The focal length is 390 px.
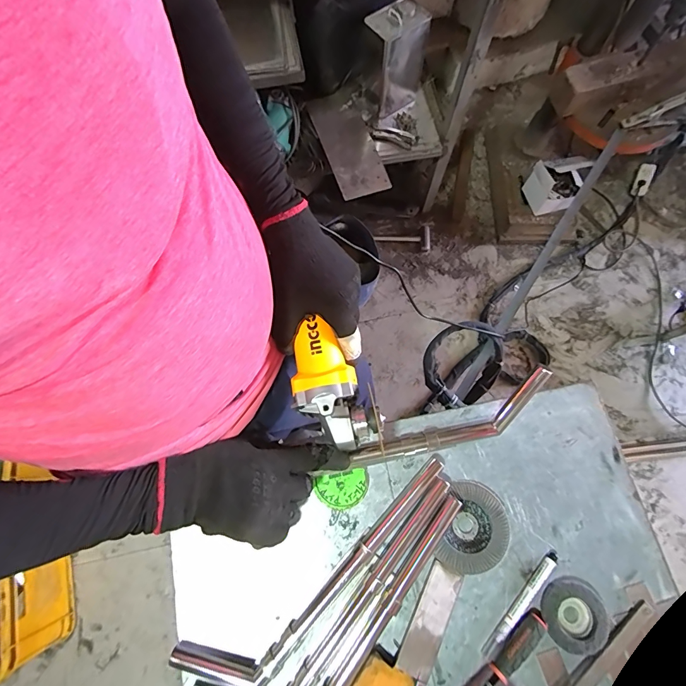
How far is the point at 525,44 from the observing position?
1.707 meters

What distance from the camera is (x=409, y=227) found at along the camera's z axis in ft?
5.124

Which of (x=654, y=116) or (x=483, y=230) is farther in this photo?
(x=483, y=230)

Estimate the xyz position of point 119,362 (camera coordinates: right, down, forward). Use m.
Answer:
(-0.150, 0.013, 0.259)

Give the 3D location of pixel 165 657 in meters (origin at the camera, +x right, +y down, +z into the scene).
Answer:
(-0.543, 0.966, 1.183)

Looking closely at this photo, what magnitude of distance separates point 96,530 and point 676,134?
81.48 inches

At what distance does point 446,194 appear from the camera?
5.341ft

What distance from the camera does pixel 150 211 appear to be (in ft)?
0.750

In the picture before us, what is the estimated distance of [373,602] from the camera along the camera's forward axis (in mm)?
417

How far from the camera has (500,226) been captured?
4.991ft

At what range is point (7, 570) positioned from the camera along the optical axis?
306mm

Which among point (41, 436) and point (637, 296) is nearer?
point (41, 436)

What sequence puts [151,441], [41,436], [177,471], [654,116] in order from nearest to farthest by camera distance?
[41,436]
[151,441]
[177,471]
[654,116]

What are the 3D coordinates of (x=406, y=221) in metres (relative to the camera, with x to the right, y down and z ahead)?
(0.257, -0.493, 1.565)

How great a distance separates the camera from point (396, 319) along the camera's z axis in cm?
146.8

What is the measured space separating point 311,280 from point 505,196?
1.380 meters

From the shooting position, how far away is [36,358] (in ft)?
0.754

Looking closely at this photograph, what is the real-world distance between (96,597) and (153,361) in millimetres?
1434

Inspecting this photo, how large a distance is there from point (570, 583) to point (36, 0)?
0.609 metres

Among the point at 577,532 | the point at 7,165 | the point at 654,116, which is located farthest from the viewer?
the point at 654,116

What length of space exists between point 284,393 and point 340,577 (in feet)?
0.710

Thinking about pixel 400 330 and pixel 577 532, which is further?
pixel 400 330

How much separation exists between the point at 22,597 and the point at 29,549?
1.121m
